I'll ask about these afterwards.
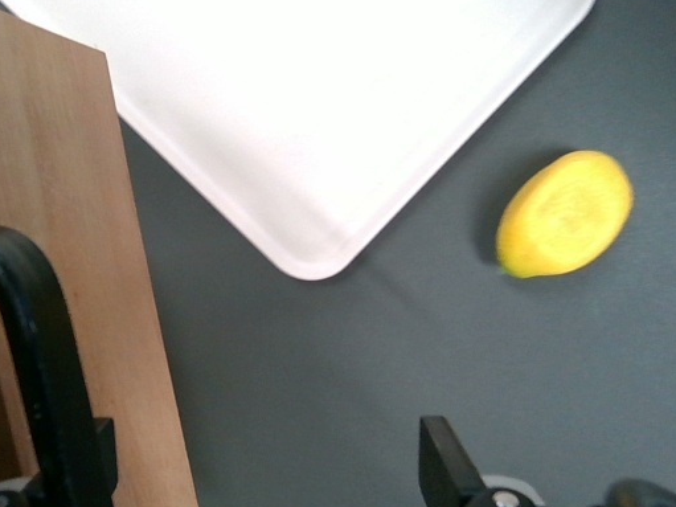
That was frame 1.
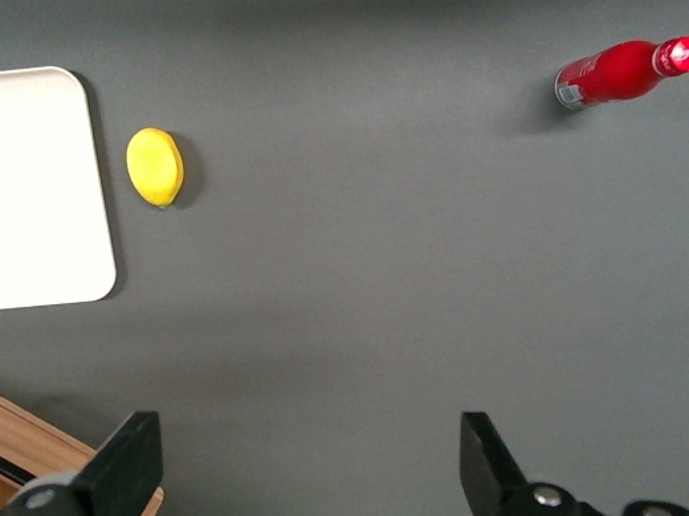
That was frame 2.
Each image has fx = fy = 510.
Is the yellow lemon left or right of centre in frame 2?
left
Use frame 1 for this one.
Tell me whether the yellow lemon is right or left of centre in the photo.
right
